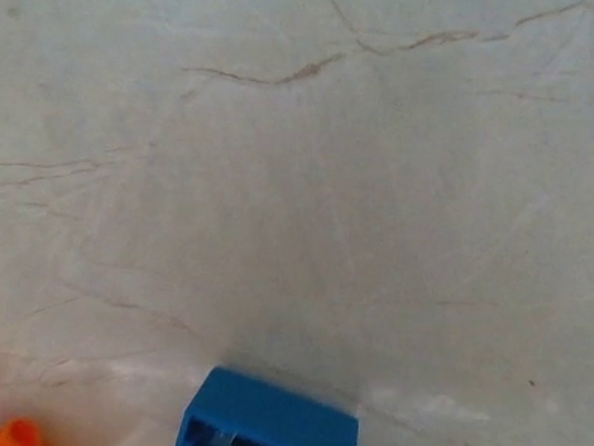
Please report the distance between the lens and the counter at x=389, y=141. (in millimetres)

Roughly 110 millimetres.

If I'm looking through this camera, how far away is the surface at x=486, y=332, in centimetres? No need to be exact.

I'd estimate 11 centimetres.

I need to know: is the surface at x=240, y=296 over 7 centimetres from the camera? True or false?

True.

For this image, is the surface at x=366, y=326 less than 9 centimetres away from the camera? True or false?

False.

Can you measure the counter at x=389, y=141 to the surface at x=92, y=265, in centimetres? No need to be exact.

I'd say 7 centimetres.

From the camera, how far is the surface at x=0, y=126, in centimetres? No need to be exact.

Approximately 12 centimetres.

